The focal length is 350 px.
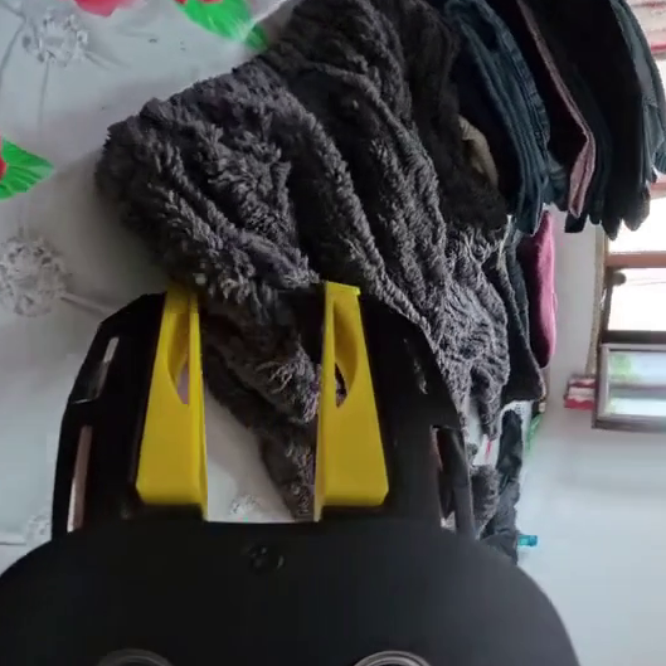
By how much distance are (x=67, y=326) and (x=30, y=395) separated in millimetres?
35

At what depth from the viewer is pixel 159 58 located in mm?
143

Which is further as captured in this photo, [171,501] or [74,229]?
[74,229]

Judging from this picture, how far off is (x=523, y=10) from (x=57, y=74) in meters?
0.476

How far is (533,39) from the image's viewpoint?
0.972 ft

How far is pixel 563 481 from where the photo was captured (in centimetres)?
214.0

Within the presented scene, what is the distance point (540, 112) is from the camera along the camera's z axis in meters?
0.362

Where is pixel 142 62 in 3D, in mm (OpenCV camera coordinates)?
(-98, -144, 135)

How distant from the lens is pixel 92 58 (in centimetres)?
11.3

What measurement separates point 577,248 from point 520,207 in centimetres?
167.5

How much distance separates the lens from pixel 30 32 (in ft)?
0.273

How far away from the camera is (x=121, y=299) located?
0.478ft

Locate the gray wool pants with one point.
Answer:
[331,173]

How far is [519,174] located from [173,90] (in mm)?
468

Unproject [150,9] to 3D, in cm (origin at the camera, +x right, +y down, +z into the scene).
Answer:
(-9.9, -18.6, 13.0)

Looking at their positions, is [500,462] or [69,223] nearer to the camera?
[69,223]

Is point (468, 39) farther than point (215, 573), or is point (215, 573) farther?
point (468, 39)

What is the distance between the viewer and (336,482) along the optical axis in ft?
0.228
